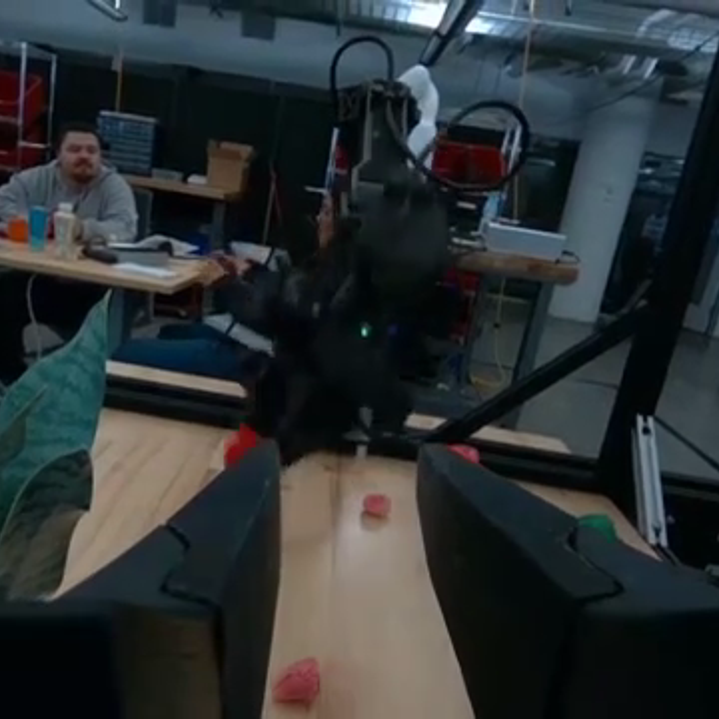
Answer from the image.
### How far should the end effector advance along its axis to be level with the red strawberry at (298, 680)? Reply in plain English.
Looking down the gripper's axis, the fingertips are behind the red strawberry at (298, 680) by 21.6 cm.

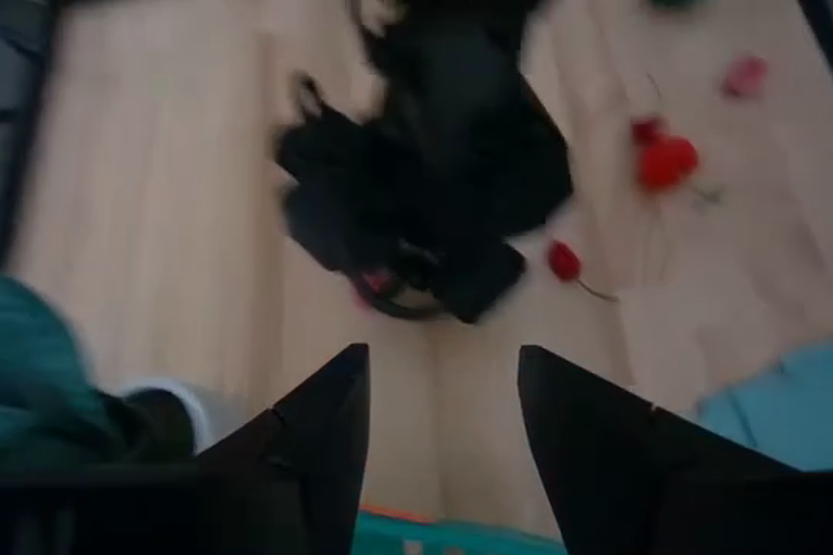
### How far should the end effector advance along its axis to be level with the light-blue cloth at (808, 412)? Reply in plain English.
Looking down the gripper's axis, the fingertips are behind the light-blue cloth at (808, 412) by 16.3 cm.

